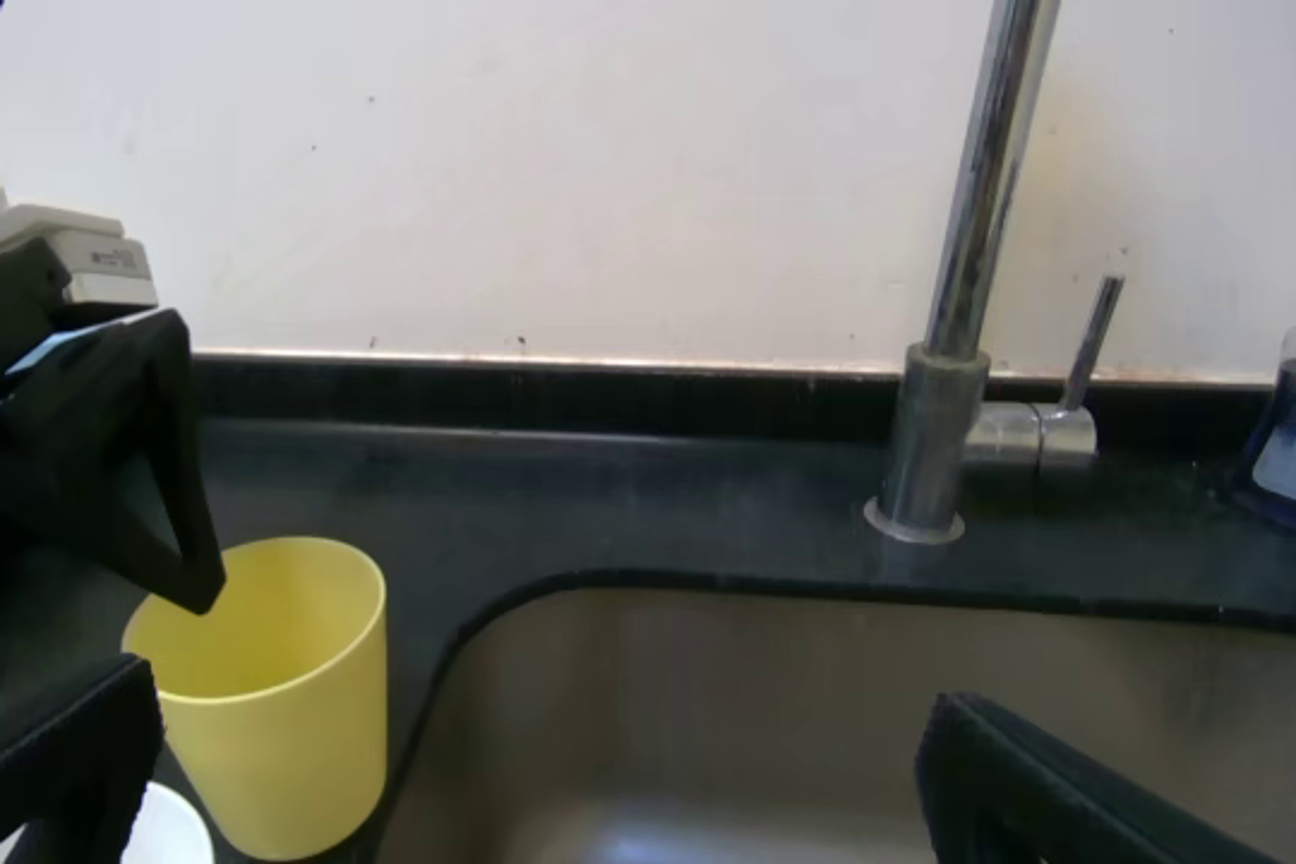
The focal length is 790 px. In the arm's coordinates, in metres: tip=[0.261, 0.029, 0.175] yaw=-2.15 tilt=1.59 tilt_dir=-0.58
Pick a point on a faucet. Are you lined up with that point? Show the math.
Faucet: pixel (951, 433)
Spot straight below the gripper: below the image
Error right in the image ~ 0.189 m
Error up in the image ~ 0.270 m
Image right, in the arm's axes = (cos(yaw), sin(yaw)) = (cos(-2.15), sin(-2.15)) = (-0.547, -0.837)
Image up, in the arm's axes = (-sin(yaw), cos(yaw)) = (0.837, -0.547)
Move = error right * image right + error up * image up = 0.189 * (-0.547, -0.837) + 0.270 * (0.837, -0.547) = (0.123, -0.306) m
Goal = tip + move = (0.261, 0.029) + (0.123, -0.306) = (0.384, -0.277) m
Length of the move = sqrt(0.123**2 + (-0.306)**2) = 0.330 m
Lined up (within 0.02 m)? 0.330 >= 0.02, so no
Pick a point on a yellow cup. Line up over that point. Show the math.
Yellow cup: pixel (267, 663)
Spot straight below the gripper: below the image
Error right in the image ~ -0.109 m
Error up in the image ~ 0.138 m
Image right, in the arm's axes = (cos(yaw), sin(yaw)) = (cos(-2.15), sin(-2.15)) = (-0.547, -0.837)
Image up, in the arm's axes = (-sin(yaw), cos(yaw)) = (0.837, -0.547)
Move = error right * image right + error up * image up = -0.109 * (-0.547, -0.837) + 0.138 * (0.837, -0.547) = (0.175, 0.016) m
Goal = tip + move = (0.261, 0.029) + (0.175, 0.016) = (0.436, 0.045) m
Length of the move = sqrt(0.175**2 + 0.016**2) = 0.176 m
Already lined up (within 0.02 m)? 0.176 >= 0.02, so no
